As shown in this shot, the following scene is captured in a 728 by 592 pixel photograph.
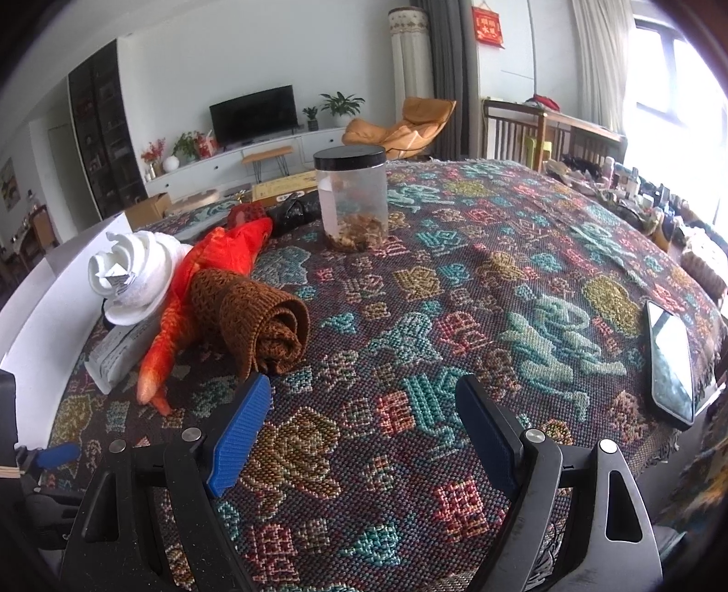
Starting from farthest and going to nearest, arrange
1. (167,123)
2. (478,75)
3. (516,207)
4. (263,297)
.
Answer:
1. (167,123)
2. (478,75)
3. (516,207)
4. (263,297)

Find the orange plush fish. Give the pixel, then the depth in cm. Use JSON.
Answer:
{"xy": [229, 251], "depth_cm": 23.2}

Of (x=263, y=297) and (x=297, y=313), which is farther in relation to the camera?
(x=297, y=313)

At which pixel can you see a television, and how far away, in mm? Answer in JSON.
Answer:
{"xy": [253, 112], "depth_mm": 2247}

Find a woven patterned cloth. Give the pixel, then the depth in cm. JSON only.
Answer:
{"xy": [455, 290], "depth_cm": 27.1}

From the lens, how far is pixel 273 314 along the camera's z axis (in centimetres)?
16.9

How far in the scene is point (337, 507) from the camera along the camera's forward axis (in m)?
0.129

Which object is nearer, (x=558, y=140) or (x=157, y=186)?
(x=558, y=140)

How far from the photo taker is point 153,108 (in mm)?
1849

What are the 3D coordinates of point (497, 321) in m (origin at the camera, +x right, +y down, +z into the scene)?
(0.120, 0.023, 0.233)

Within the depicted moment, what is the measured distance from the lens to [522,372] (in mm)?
186

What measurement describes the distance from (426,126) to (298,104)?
1376 millimetres

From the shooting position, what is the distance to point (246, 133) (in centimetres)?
236.7

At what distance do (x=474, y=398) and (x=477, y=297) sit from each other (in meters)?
0.189

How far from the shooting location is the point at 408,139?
1709 millimetres

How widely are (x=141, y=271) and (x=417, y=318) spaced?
0.772ft

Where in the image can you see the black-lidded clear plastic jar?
[352,199]

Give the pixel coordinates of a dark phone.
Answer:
(671, 360)

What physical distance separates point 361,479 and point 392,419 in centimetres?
4.6

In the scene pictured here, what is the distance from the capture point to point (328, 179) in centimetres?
29.3

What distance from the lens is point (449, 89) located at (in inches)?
79.32

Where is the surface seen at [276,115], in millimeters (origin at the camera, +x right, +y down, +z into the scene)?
(-874, -1817, 2340)

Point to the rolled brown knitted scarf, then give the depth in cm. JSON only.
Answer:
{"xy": [258, 319], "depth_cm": 15.5}
